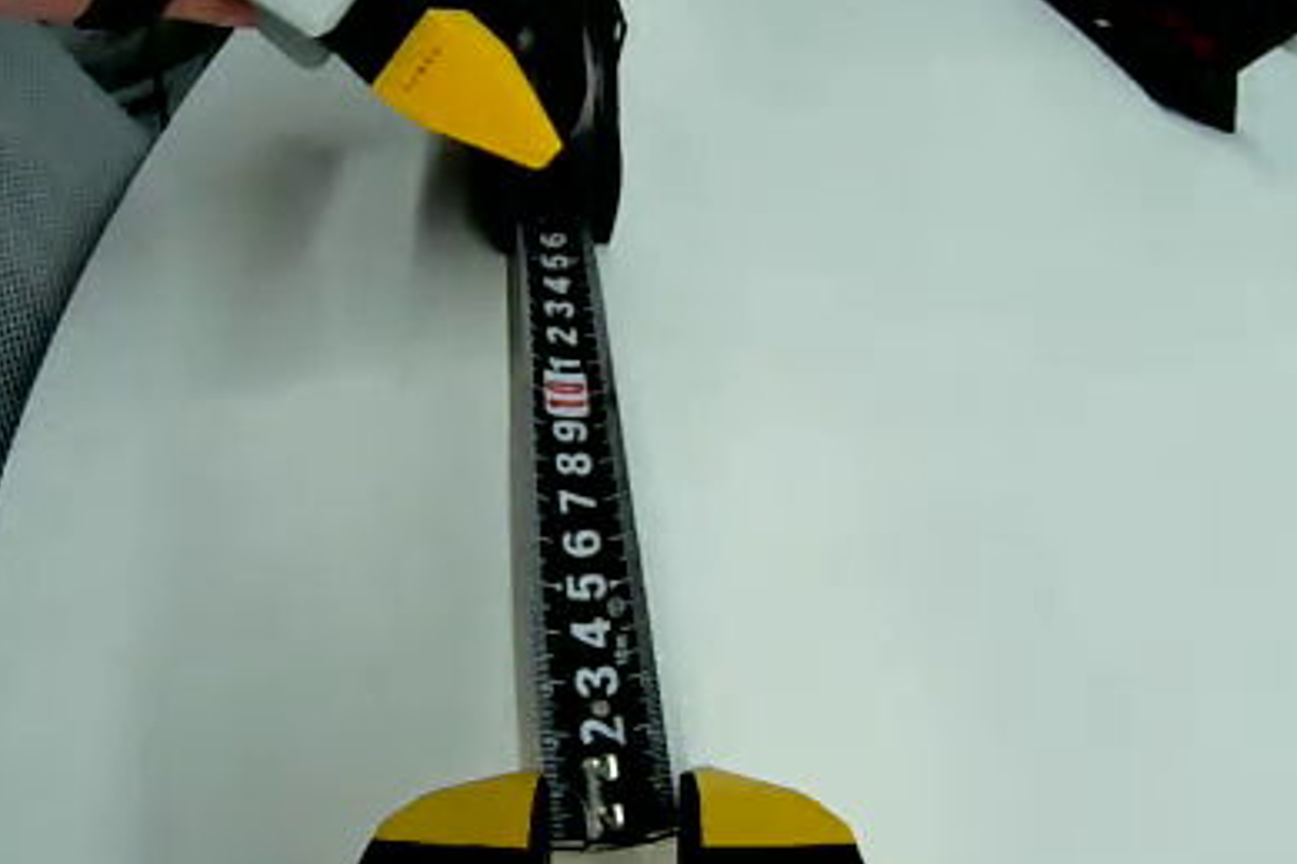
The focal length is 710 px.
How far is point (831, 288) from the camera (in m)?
0.207
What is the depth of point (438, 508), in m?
0.168
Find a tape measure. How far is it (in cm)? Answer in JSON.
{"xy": [595, 672], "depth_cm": 12.1}
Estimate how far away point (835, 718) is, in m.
0.139
